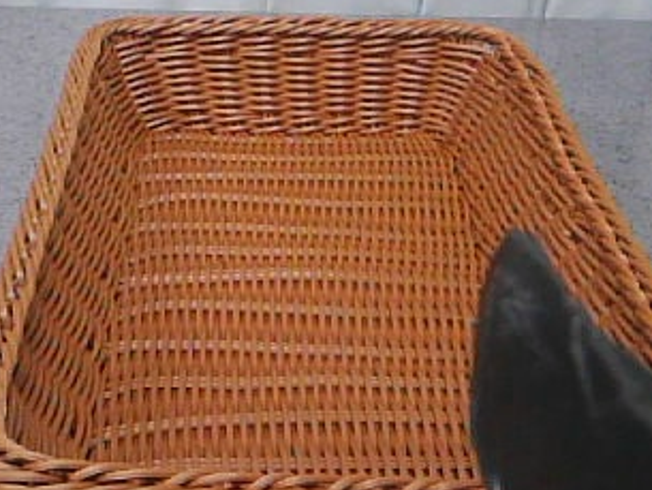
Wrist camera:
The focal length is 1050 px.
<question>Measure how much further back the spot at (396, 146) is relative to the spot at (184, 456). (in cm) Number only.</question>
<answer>20</answer>
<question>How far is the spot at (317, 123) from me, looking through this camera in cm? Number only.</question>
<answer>60</answer>
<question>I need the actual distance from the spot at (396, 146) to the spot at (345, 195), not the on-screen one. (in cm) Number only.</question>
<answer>6</answer>
